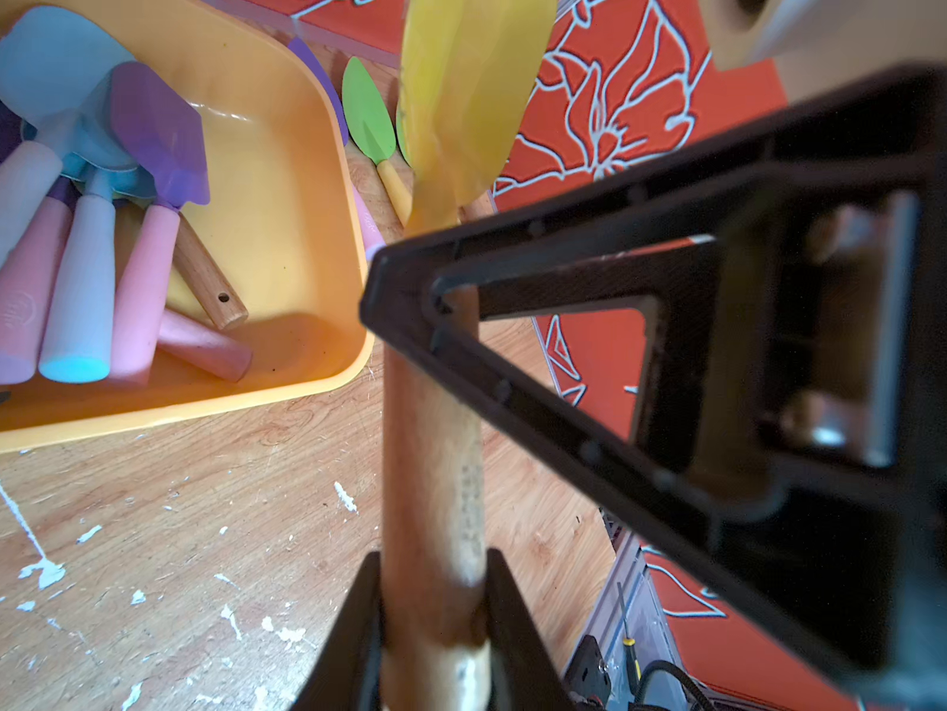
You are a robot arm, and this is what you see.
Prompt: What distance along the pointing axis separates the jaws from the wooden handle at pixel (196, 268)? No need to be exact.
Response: around 19 centimeters

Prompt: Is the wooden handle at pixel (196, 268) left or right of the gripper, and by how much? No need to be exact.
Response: 15 centimeters left

